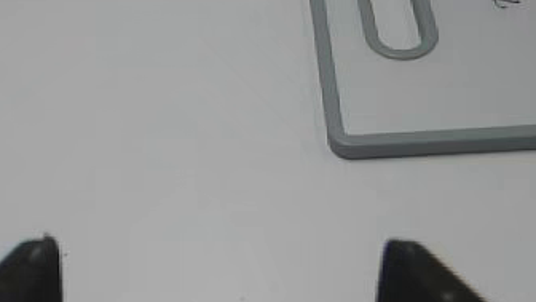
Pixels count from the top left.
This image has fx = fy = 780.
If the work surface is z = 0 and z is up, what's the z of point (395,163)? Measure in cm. 0.0 cm
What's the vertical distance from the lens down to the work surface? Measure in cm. 33.7 cm
